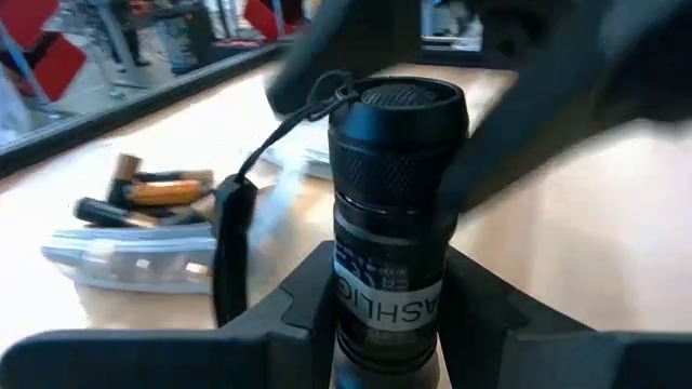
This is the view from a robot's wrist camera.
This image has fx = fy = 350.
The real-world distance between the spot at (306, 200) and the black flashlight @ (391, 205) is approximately 8.2 inches.
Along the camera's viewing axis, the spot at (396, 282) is 2.8 inches out.
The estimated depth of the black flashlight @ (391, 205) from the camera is 2.5 inches.
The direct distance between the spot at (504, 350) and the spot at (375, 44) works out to 4.0 inches.
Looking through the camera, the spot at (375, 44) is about 4.8 inches away.
